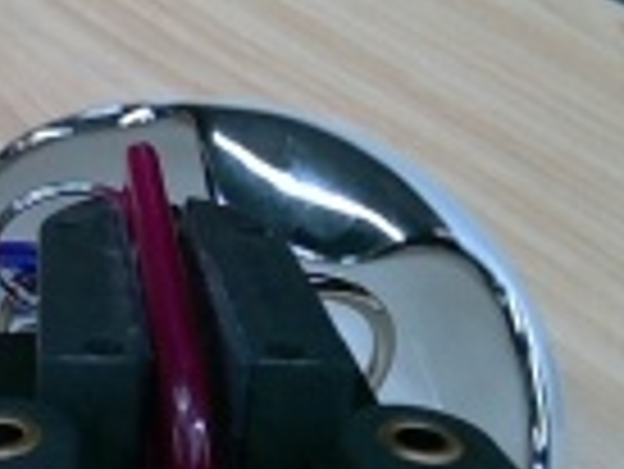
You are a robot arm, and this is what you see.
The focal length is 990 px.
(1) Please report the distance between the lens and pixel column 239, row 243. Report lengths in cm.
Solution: 10.3 cm
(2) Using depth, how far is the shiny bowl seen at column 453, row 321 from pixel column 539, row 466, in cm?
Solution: 2.8 cm
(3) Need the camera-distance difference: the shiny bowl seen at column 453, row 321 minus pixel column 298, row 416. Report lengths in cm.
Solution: 10.4 cm
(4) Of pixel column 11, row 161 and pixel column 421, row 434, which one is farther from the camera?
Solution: Pixel column 11, row 161
